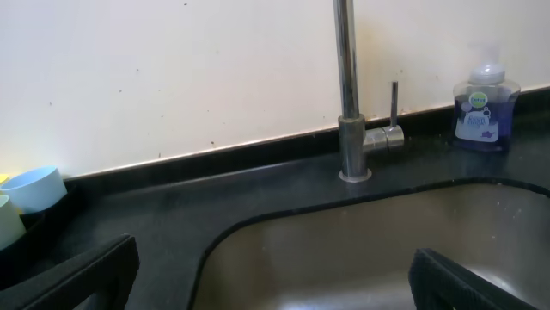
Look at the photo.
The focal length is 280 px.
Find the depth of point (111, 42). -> 17.2 in
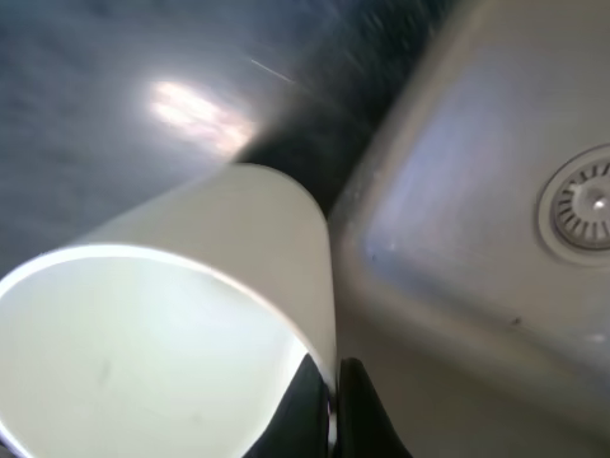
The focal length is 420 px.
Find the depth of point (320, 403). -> 3.0 in
